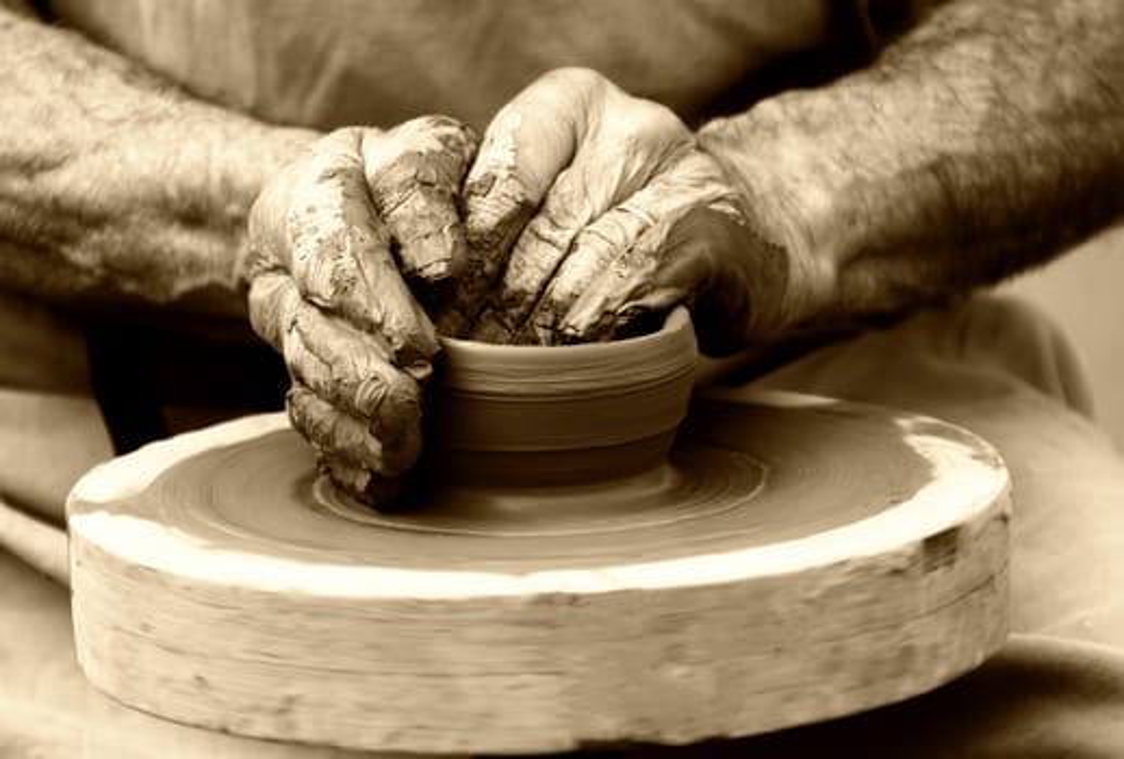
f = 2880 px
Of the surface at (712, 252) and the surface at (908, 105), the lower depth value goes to the surface at (712, 252).
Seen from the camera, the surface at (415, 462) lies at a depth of 1.02 m.
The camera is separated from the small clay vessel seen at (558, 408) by 1.02 m.
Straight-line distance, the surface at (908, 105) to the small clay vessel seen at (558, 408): 0.33 m.
